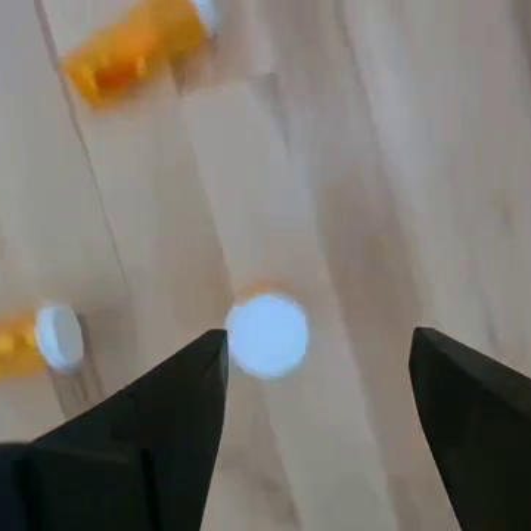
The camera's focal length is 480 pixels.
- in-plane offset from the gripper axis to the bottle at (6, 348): Left: 4.6 inches, down: 1.5 inches
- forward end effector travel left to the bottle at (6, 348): 2.7 inches
